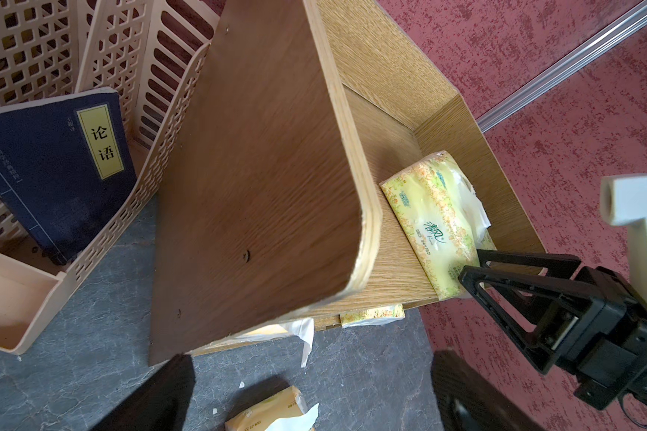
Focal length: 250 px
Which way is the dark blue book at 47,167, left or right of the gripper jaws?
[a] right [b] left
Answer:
b
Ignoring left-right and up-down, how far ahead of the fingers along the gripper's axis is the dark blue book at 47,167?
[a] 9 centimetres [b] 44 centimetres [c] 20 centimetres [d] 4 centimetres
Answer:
c
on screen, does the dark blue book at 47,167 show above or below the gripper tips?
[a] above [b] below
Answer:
a
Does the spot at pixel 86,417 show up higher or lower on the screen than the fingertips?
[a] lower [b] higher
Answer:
a
